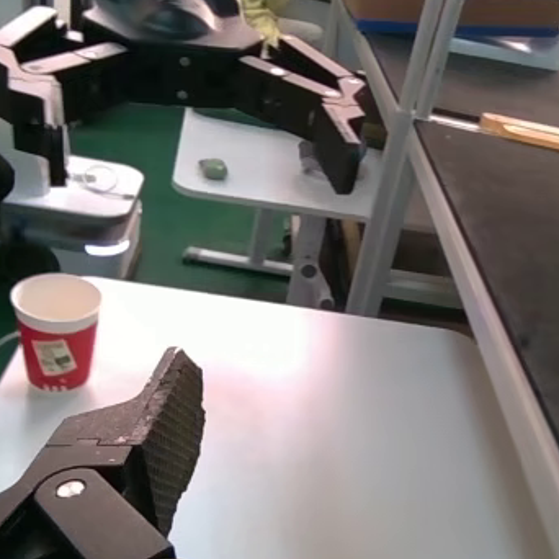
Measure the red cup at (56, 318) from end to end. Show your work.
Real span ≈ 11.3 cm
Edge pixels: (56, 273), (56, 391)
Apparent span = 391 − 273 = 118 px
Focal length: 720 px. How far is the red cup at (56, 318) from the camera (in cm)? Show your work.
Distance from the camera = focal length × real span ÷ apparent span = 720 × 11.3 ÷ 118 = 68.9 cm
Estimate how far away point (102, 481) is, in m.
0.101
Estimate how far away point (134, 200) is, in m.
2.071
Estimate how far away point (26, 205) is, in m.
1.908
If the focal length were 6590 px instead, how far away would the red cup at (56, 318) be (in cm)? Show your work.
Distance from the camera = focal length × real span ÷ apparent span = 6590 × 11.3 ÷ 118 = 631.1 cm
